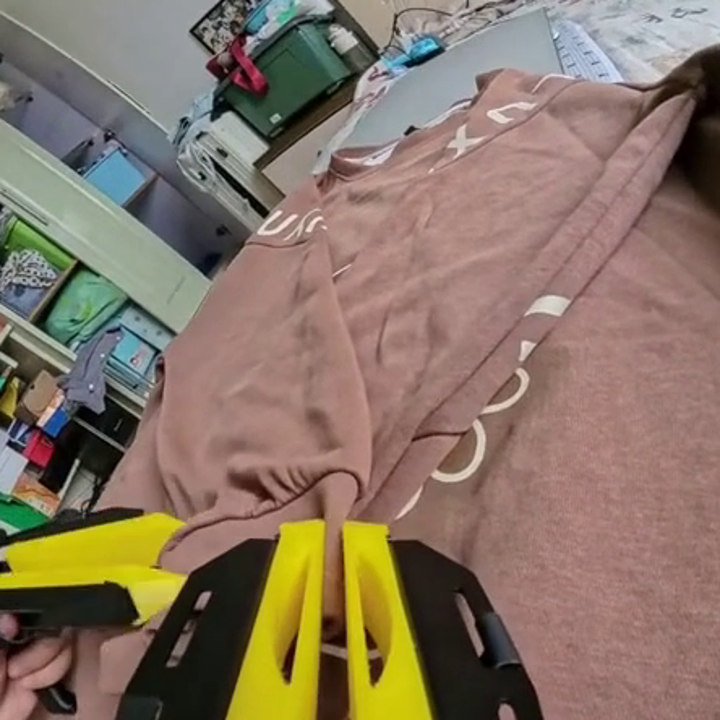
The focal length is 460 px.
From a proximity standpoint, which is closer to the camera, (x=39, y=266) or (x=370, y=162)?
(x=370, y=162)

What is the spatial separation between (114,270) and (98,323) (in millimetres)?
332

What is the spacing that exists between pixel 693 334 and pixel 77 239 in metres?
2.874

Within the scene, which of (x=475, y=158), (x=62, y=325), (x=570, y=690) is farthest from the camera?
(x=62, y=325)

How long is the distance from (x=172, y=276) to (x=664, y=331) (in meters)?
2.955

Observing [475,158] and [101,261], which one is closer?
[475,158]

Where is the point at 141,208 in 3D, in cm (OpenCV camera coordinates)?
(-139.1, -110.1, 291.1)

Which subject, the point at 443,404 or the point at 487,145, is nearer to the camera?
the point at 443,404

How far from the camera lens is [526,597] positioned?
0.126m

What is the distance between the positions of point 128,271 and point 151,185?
2.554 feet

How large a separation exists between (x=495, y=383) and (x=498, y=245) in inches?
4.66

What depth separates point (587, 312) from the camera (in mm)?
202

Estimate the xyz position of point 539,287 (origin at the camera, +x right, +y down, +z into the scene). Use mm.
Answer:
(84, -38, 218)

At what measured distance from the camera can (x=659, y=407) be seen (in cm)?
14.8

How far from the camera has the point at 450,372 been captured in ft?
0.719

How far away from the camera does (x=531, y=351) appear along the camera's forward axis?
206mm

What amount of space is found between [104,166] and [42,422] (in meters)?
1.682

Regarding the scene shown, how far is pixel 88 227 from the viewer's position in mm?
2433

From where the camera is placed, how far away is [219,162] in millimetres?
2196

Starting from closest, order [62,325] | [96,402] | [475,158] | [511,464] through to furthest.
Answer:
[511,464], [475,158], [96,402], [62,325]

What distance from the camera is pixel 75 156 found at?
8.629 ft

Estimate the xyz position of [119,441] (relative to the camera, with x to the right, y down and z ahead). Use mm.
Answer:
(-1200, 340, 2092)

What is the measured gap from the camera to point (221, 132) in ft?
7.000
